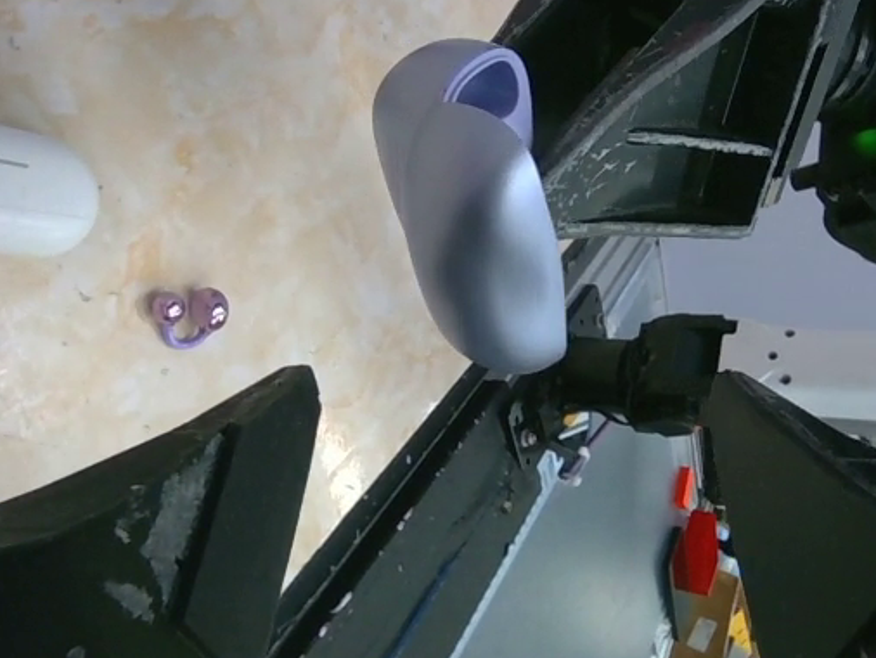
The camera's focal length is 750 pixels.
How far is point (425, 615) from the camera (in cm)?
46.9
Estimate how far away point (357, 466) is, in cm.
41.5
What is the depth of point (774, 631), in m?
0.109
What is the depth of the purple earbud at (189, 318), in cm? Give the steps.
Real size ~ 2.9 cm
Edges: (154, 321), (228, 315)
Size in pixels = sqrt((228 - 154)**2 + (321 - 315)**2) = 74 px
Distance = focal length * real size / size in pixels = 750 * 2.9 / 74 = 29.4 cm
